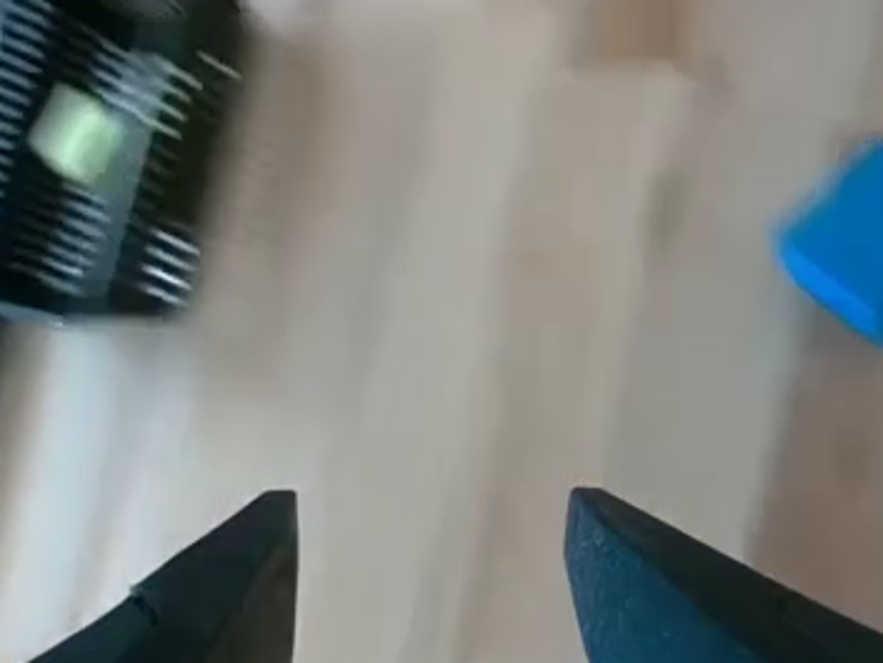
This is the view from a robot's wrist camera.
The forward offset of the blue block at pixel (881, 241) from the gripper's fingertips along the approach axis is 0.08 m.
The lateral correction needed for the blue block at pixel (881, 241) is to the right.
